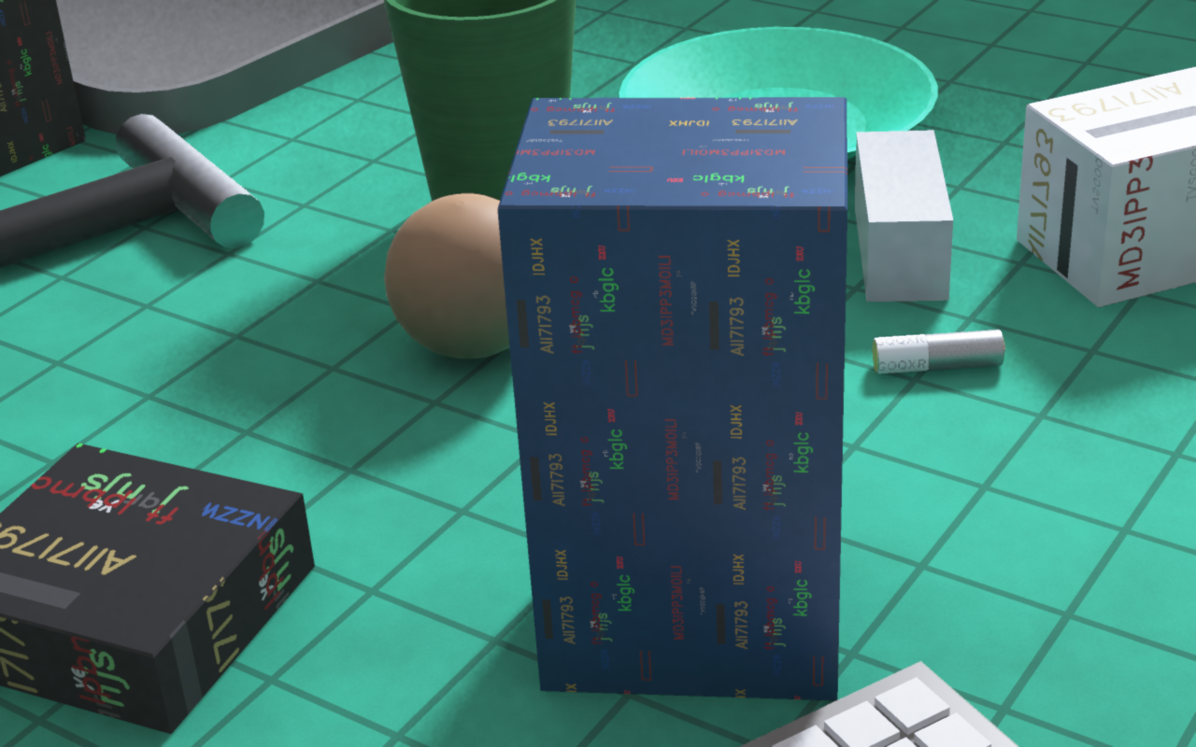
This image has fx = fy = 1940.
closest to cam between the box at (681, 389) and the block at (903, 217)? Answer in a sentence.
The box is nearer the lens.
How far from the camera would you say the hammer at (135, 198) is? Tell me briefly.
Estimated at 35.3 inches.
Can you see whether the spot at pixel (576, 92) or the ball at (450, 277) is farther from the camera? Answer in a sentence.
The spot at pixel (576, 92) is farther.
Calculate the distance from the ball at (450, 277) to the hammer at (135, 198). Answer in a sentence.
I'd say 8.5 inches.
